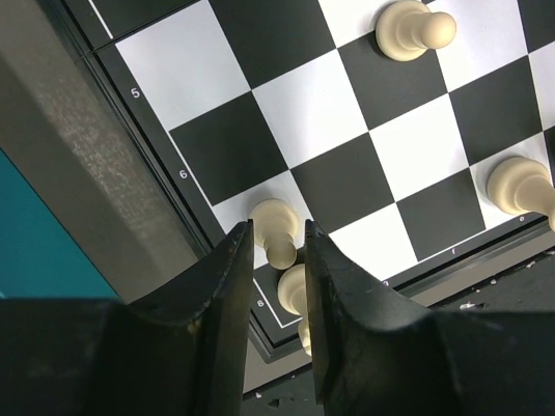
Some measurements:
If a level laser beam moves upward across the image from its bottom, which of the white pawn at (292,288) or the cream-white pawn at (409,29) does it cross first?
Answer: the white pawn
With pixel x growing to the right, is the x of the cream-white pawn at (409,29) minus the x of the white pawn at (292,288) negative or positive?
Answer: positive
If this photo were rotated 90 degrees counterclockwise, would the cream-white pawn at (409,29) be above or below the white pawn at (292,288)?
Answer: above
